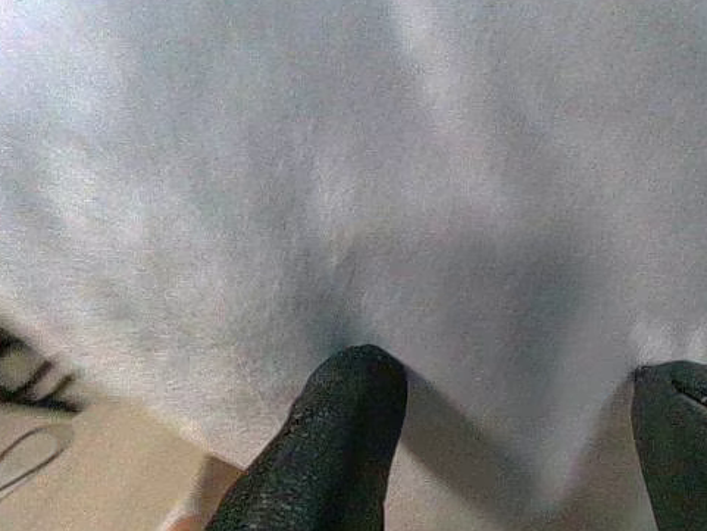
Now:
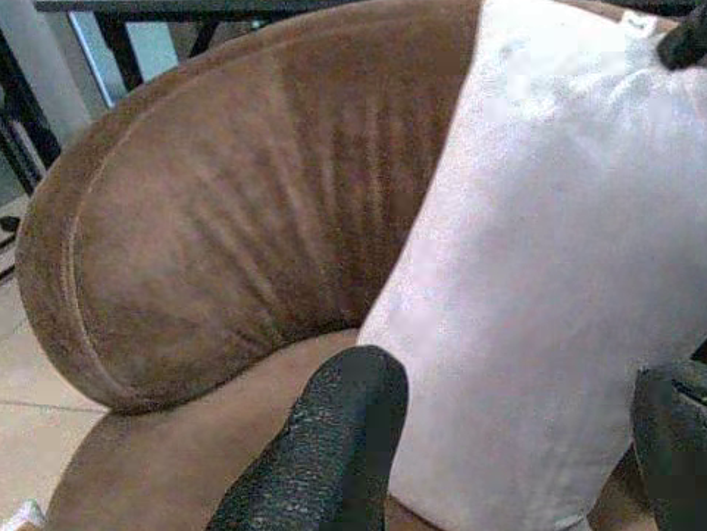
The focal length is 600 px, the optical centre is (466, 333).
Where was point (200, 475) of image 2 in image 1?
hidden
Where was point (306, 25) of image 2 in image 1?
out of view
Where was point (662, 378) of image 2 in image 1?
on the gripper
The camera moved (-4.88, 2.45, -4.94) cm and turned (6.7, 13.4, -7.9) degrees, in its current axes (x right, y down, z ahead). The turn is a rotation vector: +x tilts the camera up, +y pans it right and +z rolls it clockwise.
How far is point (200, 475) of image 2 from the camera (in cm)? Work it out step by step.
Match in image 1: hidden, so can't triangulate
Depth by eye ≈ 59.7 cm
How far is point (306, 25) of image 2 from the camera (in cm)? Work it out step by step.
Match in image 1: out of view, so can't triangulate
Depth by eye ≈ 70.9 cm
